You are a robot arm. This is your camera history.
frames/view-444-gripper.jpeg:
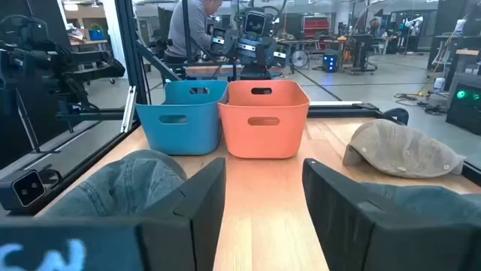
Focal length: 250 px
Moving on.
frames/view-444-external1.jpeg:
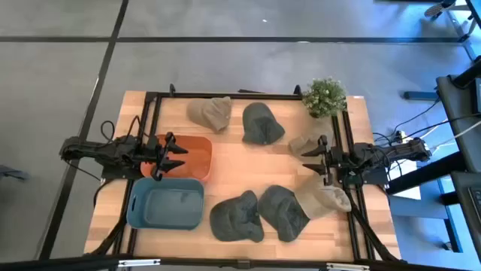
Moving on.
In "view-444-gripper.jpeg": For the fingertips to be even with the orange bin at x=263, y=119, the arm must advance 336 mm.
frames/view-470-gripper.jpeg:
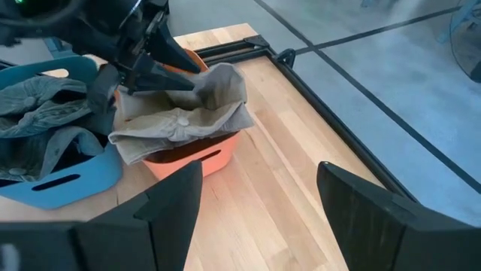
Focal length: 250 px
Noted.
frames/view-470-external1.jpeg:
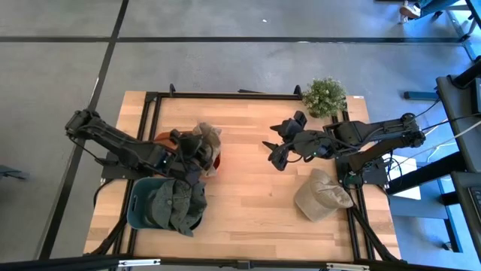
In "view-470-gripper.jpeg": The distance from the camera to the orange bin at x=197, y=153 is 382 mm.
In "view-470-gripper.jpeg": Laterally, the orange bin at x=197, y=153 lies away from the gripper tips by 77 mm left.
